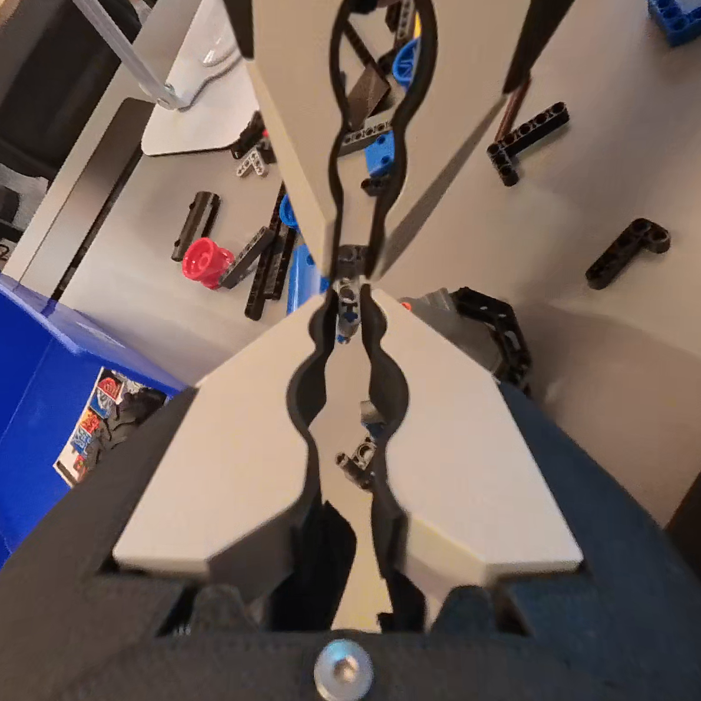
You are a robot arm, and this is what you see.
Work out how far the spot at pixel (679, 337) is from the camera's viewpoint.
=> It's 0.174 m away.
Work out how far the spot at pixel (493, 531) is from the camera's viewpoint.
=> It's 0.068 m away.
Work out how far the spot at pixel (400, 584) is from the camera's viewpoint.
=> It's 0.200 m away.
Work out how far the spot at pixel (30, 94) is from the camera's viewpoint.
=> It's 1.170 m away.
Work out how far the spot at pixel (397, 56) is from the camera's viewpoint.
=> It's 0.277 m away.
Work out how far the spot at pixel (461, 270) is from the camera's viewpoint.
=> It's 0.232 m away.
